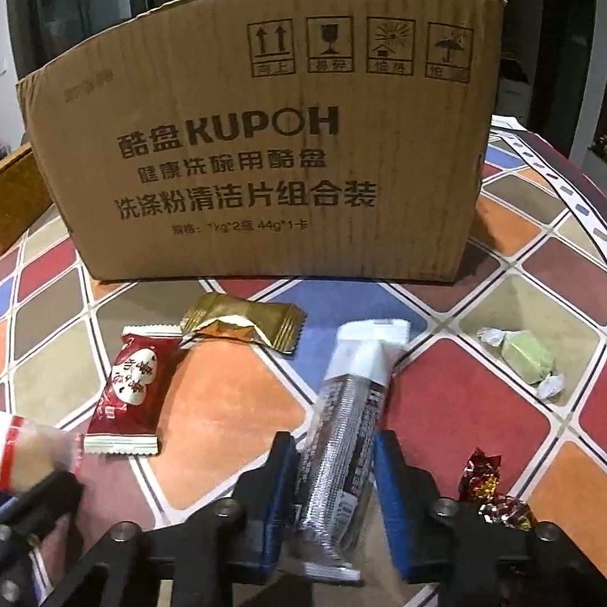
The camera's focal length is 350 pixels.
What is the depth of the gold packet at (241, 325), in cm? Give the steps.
Physical size: about 1.9 cm
Edge pixels: (239, 340), (246, 300)
Size in pixels = sqrt((246 - 239)^2 + (340 - 300)^2) = 41 px
Distance from the camera = focal length * physical size / size in pixels = 350 * 1.9 / 41 = 16.2 cm
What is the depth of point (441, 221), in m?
0.149
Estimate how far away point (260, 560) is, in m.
0.065
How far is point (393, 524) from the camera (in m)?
0.080
